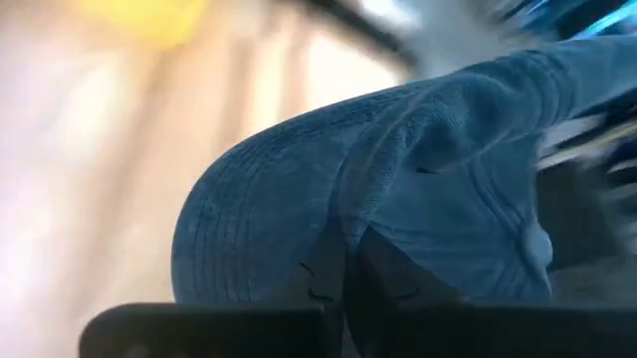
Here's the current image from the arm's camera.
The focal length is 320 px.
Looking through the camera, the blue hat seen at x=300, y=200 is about 11.6 cm away.
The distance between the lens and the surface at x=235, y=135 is 36.6 cm.
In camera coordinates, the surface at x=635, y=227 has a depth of 110.9 cm.
